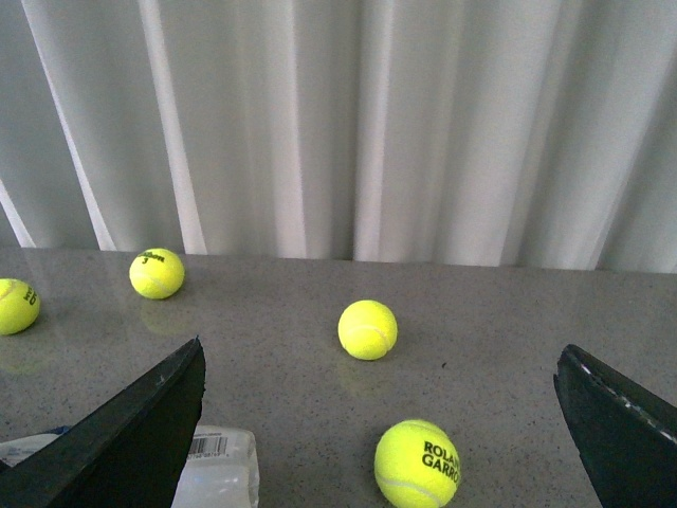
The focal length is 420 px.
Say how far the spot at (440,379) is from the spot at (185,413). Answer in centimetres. ~42.1 cm.
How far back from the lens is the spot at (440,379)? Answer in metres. ~0.471 m.
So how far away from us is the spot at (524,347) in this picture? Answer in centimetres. ~52.1 cm.
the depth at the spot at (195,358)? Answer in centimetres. ~9.4 cm.
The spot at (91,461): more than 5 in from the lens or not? No.
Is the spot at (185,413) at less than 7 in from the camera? Yes.
